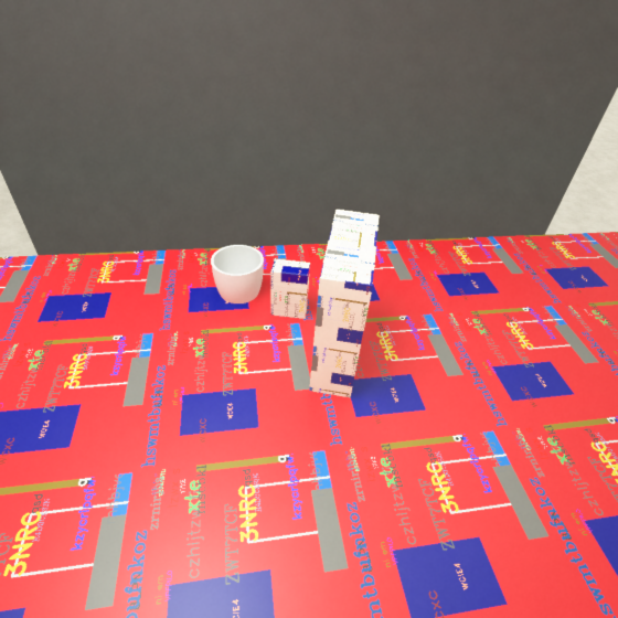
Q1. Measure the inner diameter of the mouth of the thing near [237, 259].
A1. 2 inches

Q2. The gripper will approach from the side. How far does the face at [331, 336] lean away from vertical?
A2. 0 deg

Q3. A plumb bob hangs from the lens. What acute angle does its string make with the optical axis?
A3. 48 deg

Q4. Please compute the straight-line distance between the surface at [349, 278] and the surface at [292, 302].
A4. 6 inches

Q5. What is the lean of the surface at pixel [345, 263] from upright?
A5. 90 deg

